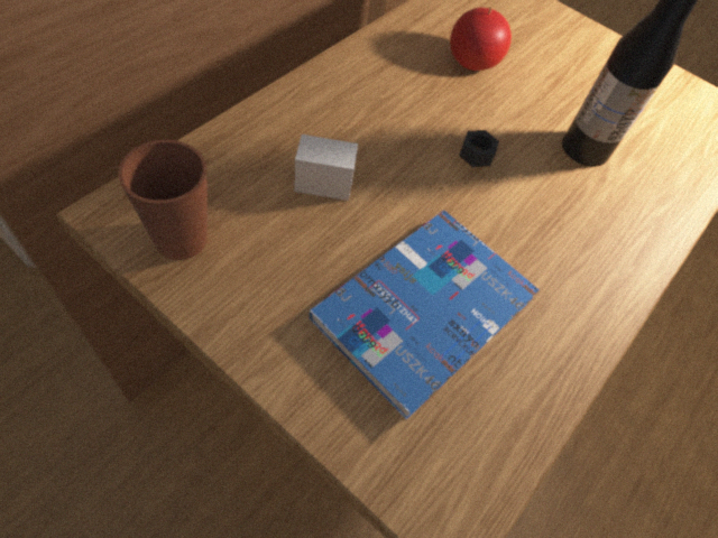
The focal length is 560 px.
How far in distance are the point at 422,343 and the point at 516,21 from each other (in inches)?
22.03

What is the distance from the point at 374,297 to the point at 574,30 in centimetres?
56.9

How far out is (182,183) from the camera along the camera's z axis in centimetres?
52.2

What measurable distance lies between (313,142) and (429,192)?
0.140 m

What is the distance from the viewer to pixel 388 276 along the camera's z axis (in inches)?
21.06

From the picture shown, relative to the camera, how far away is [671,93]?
2.518 feet

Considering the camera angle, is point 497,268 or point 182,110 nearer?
point 497,268

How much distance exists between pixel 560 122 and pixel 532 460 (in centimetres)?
43.2

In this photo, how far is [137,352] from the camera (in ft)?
4.154

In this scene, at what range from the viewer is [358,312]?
0.510 meters

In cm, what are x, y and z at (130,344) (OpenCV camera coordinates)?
(-49.7, 16.5, 122.3)

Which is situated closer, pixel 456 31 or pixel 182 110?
pixel 456 31

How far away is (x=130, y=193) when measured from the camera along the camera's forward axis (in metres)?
0.452

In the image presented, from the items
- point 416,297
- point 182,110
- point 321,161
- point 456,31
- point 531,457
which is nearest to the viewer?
point 531,457

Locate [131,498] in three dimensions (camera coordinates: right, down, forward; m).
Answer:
(-0.516, 0.521, 1.276)

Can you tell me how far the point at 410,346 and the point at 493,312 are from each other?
0.296 feet

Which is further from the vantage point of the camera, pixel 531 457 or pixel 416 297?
pixel 416 297

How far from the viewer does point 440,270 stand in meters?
0.545

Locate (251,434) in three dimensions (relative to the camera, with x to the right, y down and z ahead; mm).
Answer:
(-264, 407, 1383)

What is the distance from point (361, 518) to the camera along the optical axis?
1.308 metres

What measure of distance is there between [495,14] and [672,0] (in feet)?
0.749

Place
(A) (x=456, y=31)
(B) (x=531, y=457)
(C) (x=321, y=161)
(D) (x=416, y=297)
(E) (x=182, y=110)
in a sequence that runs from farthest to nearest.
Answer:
(E) (x=182, y=110) → (A) (x=456, y=31) → (C) (x=321, y=161) → (D) (x=416, y=297) → (B) (x=531, y=457)

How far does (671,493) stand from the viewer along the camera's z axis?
1.421 metres
